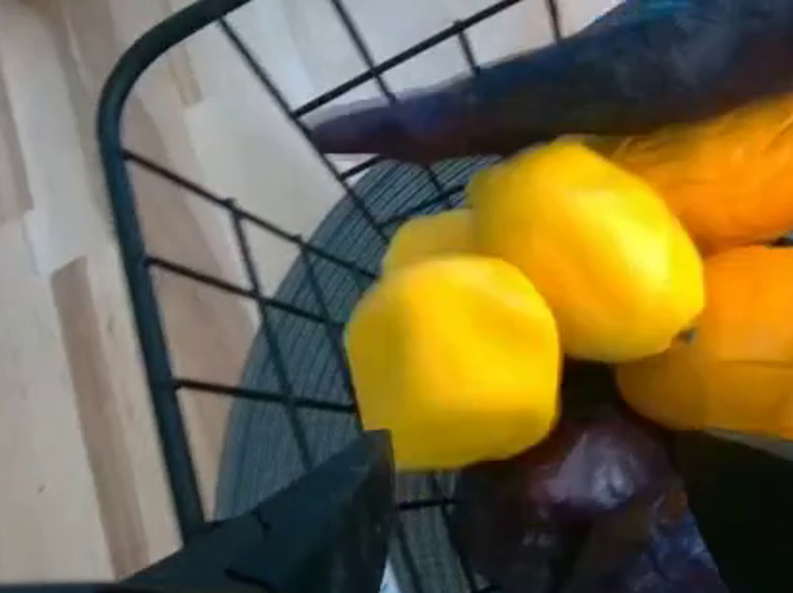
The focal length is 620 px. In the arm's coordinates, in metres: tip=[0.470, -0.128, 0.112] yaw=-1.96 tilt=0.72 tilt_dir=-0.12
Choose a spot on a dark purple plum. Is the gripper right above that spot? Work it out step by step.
Dark purple plum: at (578, 509)
Where the gripper would land: (573, 485)
Offset right in the picture ≈ 0.001 m
Offset up in the picture ≈ -0.006 m
Picture right, in the arm's axes = (cos(yaw), sin(yaw)) = (cos(-1.96), sin(-1.96)) = (-0.379, -0.925)
Picture up, in the arm's axes = (-sin(yaw), cos(yaw)) = (0.925, -0.379)
Move = offset right · picture right + offset up · picture up = 0.001 · (-0.379, -0.925) + (-0.006) · (0.925, -0.379) = (-0.006, 0.001) m
Goal = tip + move = (0.470, -0.128) + (-0.006, 0.001) = (0.464, -0.127) m
Length of the move = √((-0.006)² + 0.001²) = 0.006 m
Lined up (within 0.02 m)? 0.006 < 0.02, so yes
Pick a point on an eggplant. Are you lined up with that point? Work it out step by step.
Eggplant: at (628, 70)
Where the gripper would land: (573, 485)
Offset right in the picture ≈ 0.021 m
Offset up in the picture ≈ 0.096 m
Picture right, in the arm's axes = (cos(yaw), sin(yaw)) = (cos(-1.96), sin(-1.96)) = (-0.379, -0.925)
Picture up, in the arm's axes = (-sin(yaw), cos(yaw)) = (0.925, -0.379)
Move = offset right · picture right + offset up · picture up = 0.021 · (-0.379, -0.925) + 0.096 · (0.925, -0.379) = (0.081, -0.056) m
Goal = tip + move = (0.470, -0.128) + (0.081, -0.056) = (0.551, -0.184) m
Length of the move = √(0.081² + (-0.056)²) = 0.098 m
Lined up (within 0.02 m)? 0.098 ≥ 0.02, so no
